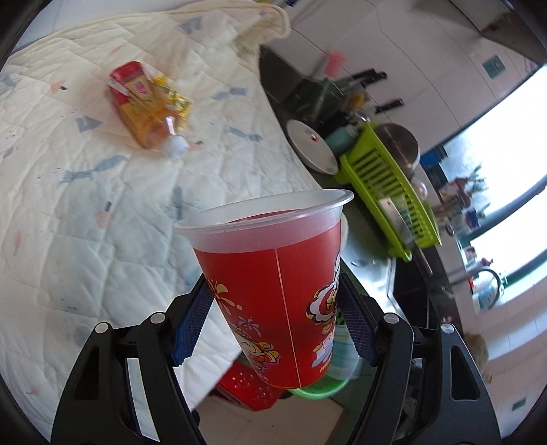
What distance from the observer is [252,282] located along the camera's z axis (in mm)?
80

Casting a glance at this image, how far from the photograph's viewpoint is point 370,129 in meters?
0.46

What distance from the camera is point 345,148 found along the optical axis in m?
0.61

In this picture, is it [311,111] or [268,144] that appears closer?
[268,144]

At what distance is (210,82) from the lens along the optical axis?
35.3 centimetres

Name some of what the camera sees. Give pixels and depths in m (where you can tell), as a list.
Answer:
- small orange bottle [150,110]: 0.204 m
- quilt [85,171]
- red printed plastic cup [274,291]: 0.081 m
- red stool [246,387]: 0.430 m

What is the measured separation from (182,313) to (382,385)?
0.08 m

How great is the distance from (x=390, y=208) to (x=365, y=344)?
535 mm

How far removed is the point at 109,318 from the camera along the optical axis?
0.14 m

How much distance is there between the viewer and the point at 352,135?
1.932 ft

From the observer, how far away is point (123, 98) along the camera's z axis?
0.621 ft

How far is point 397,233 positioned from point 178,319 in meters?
0.62

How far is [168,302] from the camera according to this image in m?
0.19

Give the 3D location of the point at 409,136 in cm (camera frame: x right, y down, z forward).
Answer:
(38.2, -24.2, 47.9)

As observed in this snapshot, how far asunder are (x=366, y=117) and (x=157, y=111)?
55.1 cm

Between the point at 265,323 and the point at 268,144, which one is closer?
the point at 265,323

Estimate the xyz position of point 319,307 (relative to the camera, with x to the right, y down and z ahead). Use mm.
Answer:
(20, 40, 91)

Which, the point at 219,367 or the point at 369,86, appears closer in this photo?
the point at 219,367
